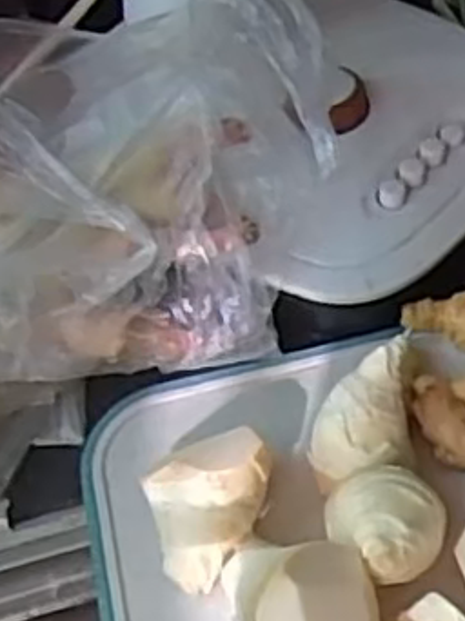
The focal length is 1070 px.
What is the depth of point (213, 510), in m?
0.419
